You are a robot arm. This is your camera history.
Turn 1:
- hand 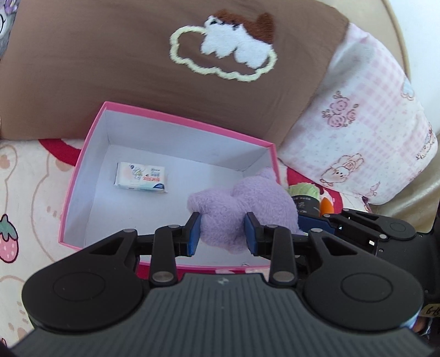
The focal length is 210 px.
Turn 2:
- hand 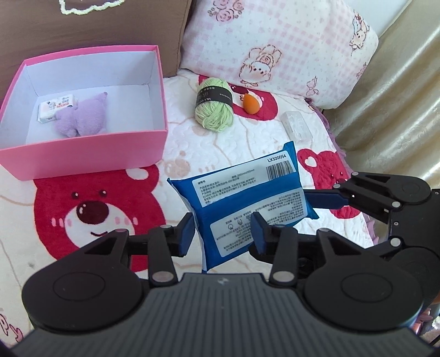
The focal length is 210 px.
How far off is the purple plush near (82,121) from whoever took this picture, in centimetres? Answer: 28.6 cm
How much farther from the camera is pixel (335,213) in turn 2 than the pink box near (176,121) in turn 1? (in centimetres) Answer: 14.4 cm
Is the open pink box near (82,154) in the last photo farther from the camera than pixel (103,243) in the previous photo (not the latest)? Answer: Yes
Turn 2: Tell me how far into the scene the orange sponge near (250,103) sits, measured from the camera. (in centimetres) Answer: 47.2 cm
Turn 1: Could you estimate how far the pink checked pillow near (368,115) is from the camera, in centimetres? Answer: 34.8 cm
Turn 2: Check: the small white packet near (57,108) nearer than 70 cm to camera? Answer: Yes
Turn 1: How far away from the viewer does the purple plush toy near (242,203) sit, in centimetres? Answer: 16.4 cm
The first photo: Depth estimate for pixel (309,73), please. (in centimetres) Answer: 28.9 cm
